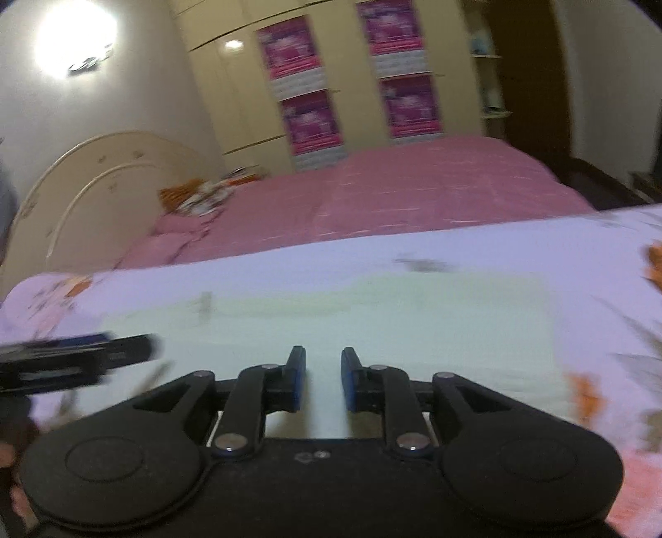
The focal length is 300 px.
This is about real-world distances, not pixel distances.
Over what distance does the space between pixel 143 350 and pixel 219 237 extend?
1.236m

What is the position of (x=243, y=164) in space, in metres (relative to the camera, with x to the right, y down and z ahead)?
(-0.687, -1.015, 2.484)

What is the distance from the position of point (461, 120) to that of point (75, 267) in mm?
2677

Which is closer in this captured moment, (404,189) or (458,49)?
(404,189)

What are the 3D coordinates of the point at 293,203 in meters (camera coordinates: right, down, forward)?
(-0.140, -0.374, 1.436)

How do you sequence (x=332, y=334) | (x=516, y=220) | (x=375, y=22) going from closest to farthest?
(x=332, y=334) → (x=516, y=220) → (x=375, y=22)

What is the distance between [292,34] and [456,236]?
239.7 cm

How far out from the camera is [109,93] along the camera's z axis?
4.060 ft

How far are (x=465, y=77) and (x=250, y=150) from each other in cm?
187.0

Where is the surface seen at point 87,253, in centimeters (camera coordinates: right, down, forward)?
(-110.6, -13.1, 112.6)

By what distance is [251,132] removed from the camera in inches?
90.90

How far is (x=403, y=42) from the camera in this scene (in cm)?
170.2

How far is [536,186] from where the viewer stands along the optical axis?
0.891 meters

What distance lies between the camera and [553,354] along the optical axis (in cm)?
14.5

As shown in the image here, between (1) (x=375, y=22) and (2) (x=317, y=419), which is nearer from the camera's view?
(2) (x=317, y=419)

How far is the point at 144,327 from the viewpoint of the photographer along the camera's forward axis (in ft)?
0.879

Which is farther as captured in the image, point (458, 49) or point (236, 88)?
point (236, 88)

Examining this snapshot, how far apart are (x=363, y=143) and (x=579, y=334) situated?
2.384m

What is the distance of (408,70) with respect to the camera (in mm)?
1842

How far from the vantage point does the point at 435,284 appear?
222 mm

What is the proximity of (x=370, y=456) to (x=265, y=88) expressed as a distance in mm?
2601

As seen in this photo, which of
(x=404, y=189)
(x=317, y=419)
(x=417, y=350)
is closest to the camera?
(x=317, y=419)

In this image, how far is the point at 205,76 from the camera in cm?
202.5
